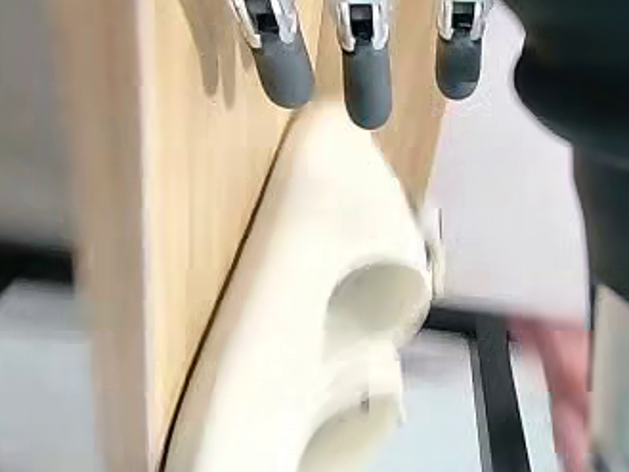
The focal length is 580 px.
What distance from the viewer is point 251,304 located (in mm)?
174

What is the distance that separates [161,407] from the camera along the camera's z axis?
143mm

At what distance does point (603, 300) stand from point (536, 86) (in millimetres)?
29

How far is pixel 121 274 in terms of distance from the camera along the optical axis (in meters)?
0.119

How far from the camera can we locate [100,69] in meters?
0.094

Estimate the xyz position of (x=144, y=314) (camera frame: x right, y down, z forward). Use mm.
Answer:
(-32, 15, 122)

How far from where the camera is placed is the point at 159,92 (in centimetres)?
10.1

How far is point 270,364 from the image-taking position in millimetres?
167

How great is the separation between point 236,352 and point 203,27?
8.6 cm

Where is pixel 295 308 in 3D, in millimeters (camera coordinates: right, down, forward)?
(-5, 22, 183)

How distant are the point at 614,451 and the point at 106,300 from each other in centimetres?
9.6

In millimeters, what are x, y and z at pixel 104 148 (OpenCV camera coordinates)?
(-35, -15, 104)

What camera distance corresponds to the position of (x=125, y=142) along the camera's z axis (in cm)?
10.2

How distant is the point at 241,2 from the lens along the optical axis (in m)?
0.115

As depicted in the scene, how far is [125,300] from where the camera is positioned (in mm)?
122
